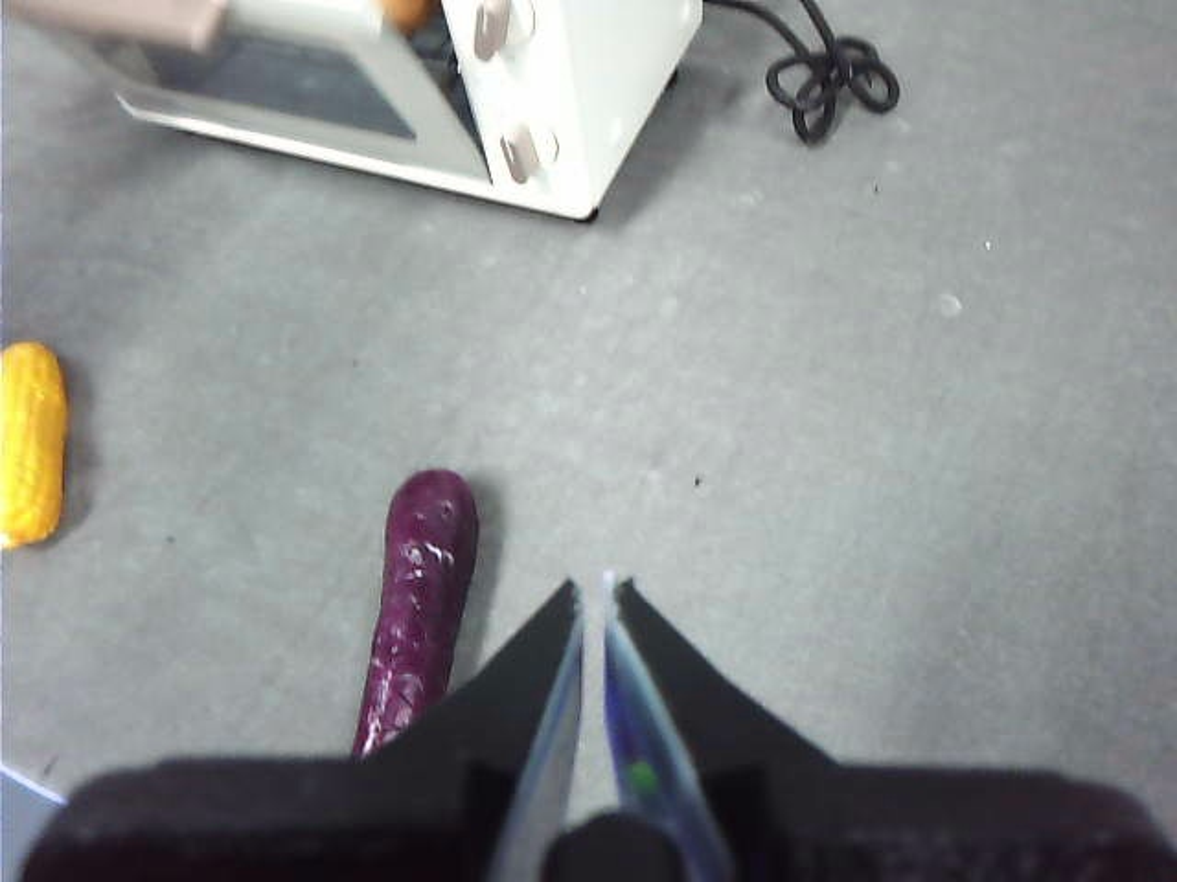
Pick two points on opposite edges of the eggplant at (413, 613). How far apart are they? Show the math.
Physical span: about 3.6 cm
Opposite edges: (380, 609), (460, 620)
Span in pixels = sqrt((460 - 380)^2 + (620 - 609)^2) = 81 px
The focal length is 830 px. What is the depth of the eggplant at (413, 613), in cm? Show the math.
Distance = focal length * physical span / span in pixels = 830 * 3.6 / 81 = 36.9 cm
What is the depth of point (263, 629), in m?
0.404
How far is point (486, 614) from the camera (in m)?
0.397
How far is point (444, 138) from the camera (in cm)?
48.4
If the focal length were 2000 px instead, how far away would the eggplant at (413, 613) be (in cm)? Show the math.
Distance = focal length * physical span / span in pixels = 2000 * 3.6 / 81 = 88.9 cm
